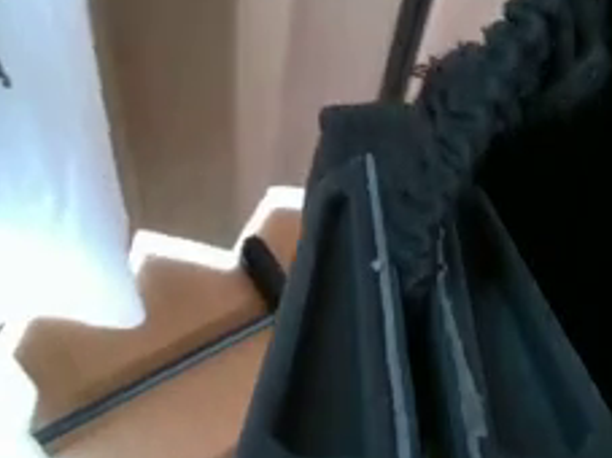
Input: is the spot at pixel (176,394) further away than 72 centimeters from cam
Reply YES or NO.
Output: YES.
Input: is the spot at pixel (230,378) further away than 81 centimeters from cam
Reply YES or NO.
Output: YES.
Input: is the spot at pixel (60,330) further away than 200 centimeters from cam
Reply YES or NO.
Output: NO.
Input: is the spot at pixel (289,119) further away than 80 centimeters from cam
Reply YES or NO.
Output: YES.
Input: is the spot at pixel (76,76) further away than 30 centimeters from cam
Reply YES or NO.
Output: YES.
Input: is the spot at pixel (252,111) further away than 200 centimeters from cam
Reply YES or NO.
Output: NO.
